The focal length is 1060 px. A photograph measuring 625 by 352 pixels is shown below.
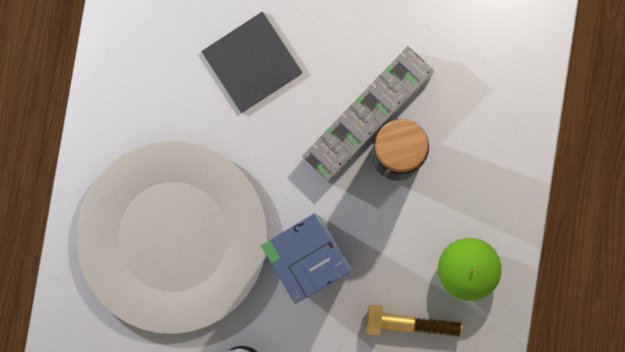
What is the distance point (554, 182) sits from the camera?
204.8 centimetres

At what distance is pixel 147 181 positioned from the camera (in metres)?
1.337

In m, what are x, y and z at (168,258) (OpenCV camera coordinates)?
(-0.181, 0.104, 1.332)

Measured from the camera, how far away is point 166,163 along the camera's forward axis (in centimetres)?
133.3

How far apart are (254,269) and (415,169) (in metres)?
0.251

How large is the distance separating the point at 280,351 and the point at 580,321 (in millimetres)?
899

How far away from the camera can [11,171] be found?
2.098 m

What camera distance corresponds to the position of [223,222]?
1.332 meters

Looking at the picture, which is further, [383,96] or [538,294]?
[538,294]

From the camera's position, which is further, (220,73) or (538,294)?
(538,294)

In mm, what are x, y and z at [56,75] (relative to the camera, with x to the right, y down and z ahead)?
(-507, -200, 2106)

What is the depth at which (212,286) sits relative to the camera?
132.4 cm

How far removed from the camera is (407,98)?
1.299m

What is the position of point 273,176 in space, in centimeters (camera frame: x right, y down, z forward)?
(-5.0, 0.0, 133.7)

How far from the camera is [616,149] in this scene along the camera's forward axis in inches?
80.58

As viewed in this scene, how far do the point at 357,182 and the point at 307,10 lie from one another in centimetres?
22.7

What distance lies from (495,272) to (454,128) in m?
0.192

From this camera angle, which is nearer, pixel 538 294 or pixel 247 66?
pixel 247 66

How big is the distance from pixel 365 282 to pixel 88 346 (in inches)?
14.06

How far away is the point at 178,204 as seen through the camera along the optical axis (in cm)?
133.6

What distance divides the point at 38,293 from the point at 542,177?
25.59 inches
